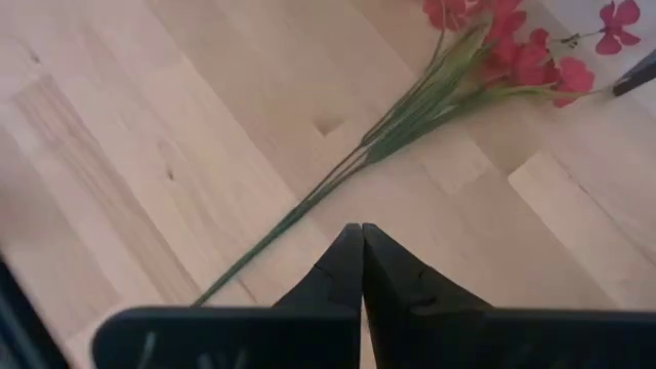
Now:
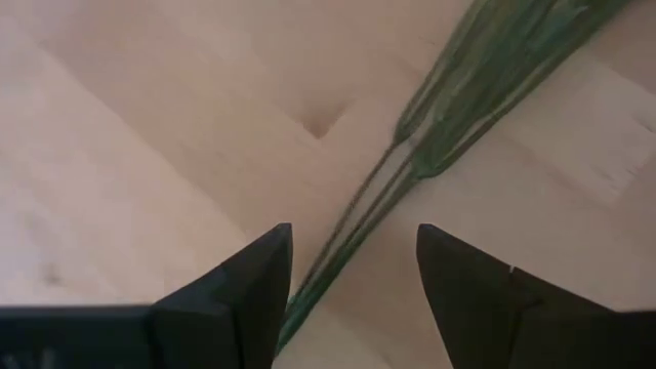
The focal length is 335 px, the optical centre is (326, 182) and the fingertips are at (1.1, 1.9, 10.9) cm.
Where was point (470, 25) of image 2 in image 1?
[409, 96]
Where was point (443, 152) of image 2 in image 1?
[380, 152]
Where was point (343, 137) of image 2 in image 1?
[336, 138]
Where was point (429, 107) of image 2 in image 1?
[380, 132]
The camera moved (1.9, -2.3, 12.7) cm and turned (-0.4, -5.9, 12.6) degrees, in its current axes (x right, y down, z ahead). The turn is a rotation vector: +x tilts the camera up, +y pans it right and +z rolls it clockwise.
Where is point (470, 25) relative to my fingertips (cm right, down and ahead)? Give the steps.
Match in image 1: (409, 96)
Lens distortion: small
Without the rotation = (409, 96) rotated by (0.4, 5.9, -12.6) degrees = (425, 71)
Shift in y = 71 - 25 = 46 px
Pixels from centre = 71 - 182 = -111 px
Depth = (focal length * move down - pixels from centre * move ahead) / shift = (335 * (-2.3) - (-111) * 12.7) / 46 = (-770.5 - (-1409.7)) / 46 = 639.2 / 46 = 13.9 cm
Right of the camera ~ 6.1 cm
Down from the camera ~ -6.6 cm
From the fingertips = (right, down, depth) - fingertips = (6.1, -6.6, 13.9) - (1.1, 1.9, 10.9) = (5.0, -8.5, 3.0) cm
Would the fingertips close on that exact spot? no
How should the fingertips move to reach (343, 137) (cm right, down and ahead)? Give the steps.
Match in image 1: (336, 138)
Lens distortion: small, but the shift is too small to rely on once the turn is undone
Estimated depth ~ 13.1 cm
Right of the camera = (x - centre x) * depth / focal length = (343 - 326) * 13.1 / 335 = 0.7 cm
Down from the camera = (y - centre y) * depth / focal length = (137 - 182) * 13.1 / 335 = -1.8 cm
From the fingertips = (right, down, depth) - fingertips = (0.7, -1.8, 13.1) - (1.1, 1.9, 10.9) = (-0.4, -3.7, 2.2) cm
Would the fingertips close on that exact spot? no
